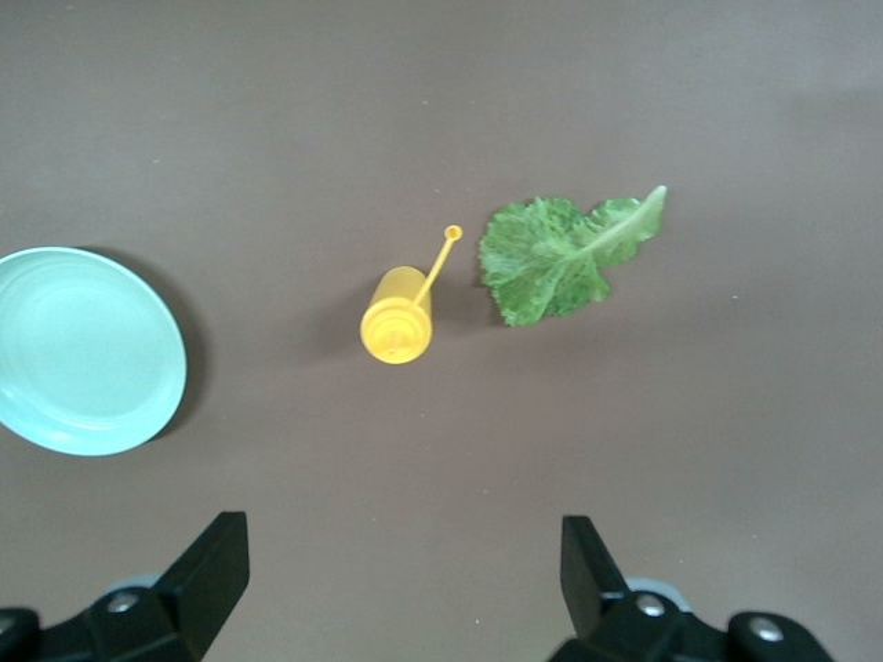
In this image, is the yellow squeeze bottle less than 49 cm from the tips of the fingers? Yep
